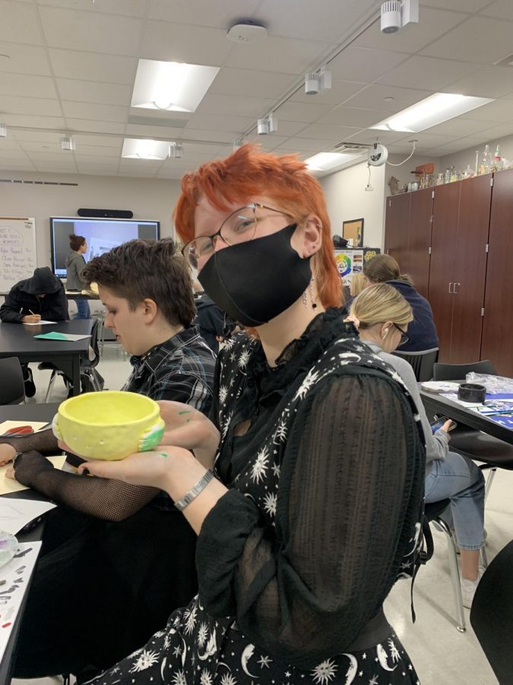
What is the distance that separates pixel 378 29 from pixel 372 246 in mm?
4183

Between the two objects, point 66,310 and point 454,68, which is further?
point 66,310

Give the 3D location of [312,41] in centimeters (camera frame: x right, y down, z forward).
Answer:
(40, -214, 346)

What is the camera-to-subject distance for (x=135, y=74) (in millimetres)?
4086

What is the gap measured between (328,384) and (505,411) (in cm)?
180

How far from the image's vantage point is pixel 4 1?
9.70 ft

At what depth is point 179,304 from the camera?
1.53m

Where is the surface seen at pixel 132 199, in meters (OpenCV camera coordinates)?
(-2.25, -2.59, 8.83)

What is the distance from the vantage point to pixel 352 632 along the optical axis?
609 millimetres

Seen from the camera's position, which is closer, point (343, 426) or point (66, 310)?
point (343, 426)

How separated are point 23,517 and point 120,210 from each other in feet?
27.6

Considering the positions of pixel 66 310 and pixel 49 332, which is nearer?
pixel 49 332

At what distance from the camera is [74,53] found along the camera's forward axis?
368 centimetres

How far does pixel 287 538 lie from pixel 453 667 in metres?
1.49

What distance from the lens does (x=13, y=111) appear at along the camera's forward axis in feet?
16.7

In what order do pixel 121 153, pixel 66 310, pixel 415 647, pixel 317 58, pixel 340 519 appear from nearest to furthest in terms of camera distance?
pixel 340 519
pixel 415 647
pixel 317 58
pixel 66 310
pixel 121 153

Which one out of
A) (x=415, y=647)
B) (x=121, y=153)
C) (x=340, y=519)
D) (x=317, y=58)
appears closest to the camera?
(x=340, y=519)

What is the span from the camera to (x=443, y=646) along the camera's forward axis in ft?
5.82

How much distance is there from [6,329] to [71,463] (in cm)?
328

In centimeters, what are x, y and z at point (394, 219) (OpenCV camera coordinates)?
(188, -168, 662)

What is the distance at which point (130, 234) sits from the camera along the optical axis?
881cm

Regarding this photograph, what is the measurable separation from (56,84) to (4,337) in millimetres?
2336

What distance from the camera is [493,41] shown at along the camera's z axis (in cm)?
346
